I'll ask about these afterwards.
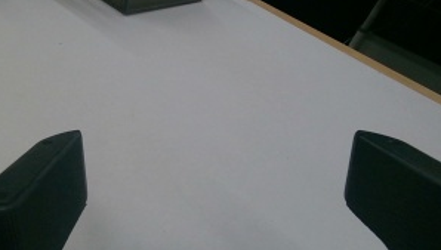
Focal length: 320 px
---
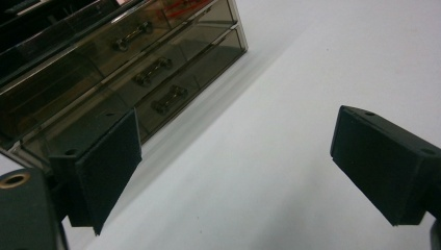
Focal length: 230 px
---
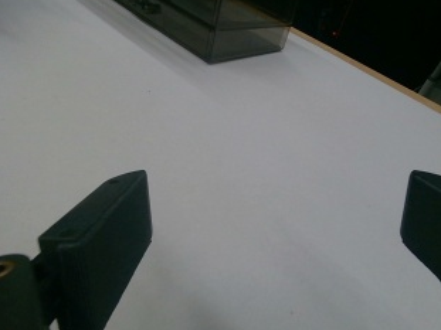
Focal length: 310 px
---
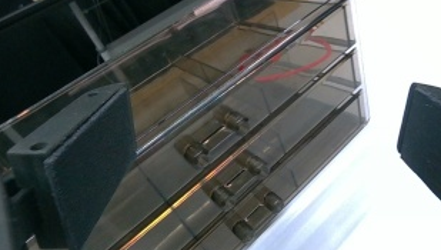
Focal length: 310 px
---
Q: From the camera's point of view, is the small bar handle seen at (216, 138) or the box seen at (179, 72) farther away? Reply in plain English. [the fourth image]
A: Between the box seen at (179, 72) and the small bar handle seen at (216, 138), the object deeper in the scene is the box.
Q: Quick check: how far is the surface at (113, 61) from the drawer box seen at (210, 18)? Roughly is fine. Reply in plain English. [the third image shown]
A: Going straight from the surface at (113, 61) to the drawer box seen at (210, 18) covers 100 mm.
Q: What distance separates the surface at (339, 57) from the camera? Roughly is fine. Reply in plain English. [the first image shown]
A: From where the picture was taken, the surface at (339, 57) is about 408 mm away.
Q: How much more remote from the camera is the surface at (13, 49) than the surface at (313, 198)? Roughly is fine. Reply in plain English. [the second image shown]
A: The distance from the camera to the surface at (13, 49) exceeds that to the surface at (313, 198) by 93 mm.
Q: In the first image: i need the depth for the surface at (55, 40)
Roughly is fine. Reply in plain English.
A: The surface at (55, 40) has a depth from the camera of 241 mm.
